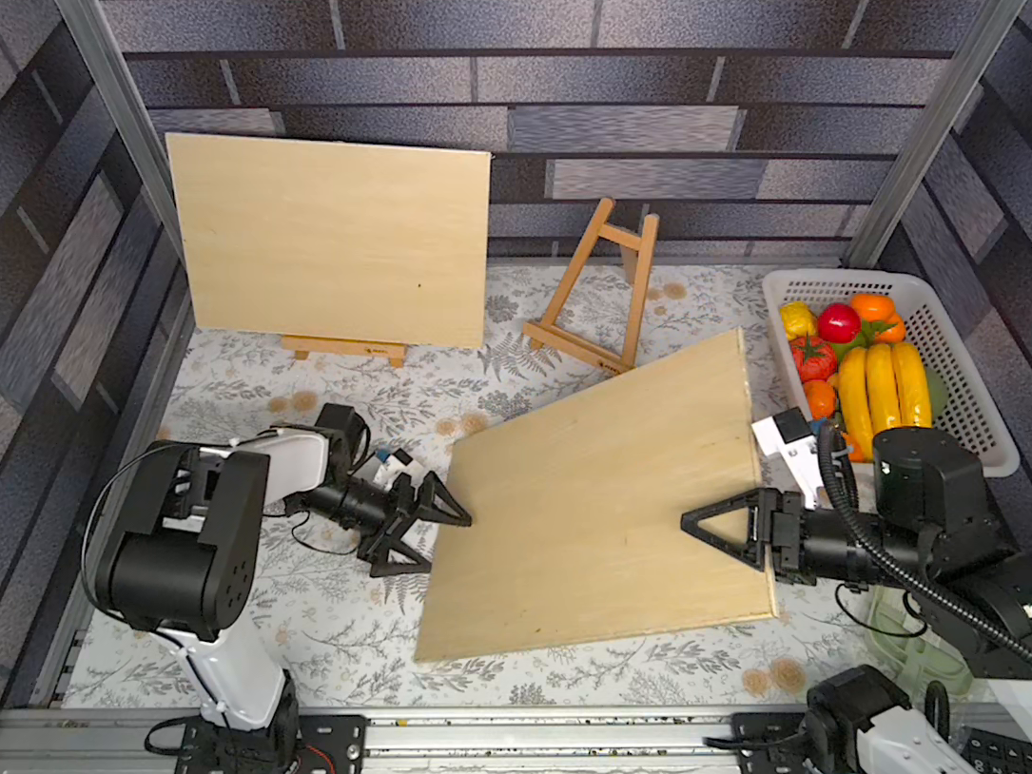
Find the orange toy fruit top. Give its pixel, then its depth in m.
(878, 309), 1.036 m
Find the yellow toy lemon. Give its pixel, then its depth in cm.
(798, 320), 105.0 cm
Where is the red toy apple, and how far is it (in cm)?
(839, 323), 101.9 cm
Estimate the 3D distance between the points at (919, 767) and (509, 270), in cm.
86.3
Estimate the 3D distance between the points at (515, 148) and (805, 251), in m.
0.584
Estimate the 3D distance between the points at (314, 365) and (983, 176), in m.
1.016
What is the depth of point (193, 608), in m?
0.479
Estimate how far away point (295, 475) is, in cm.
65.4
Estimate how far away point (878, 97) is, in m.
1.032
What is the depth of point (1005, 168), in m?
0.916
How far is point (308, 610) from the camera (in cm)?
85.7
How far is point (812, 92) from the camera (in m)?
1.029
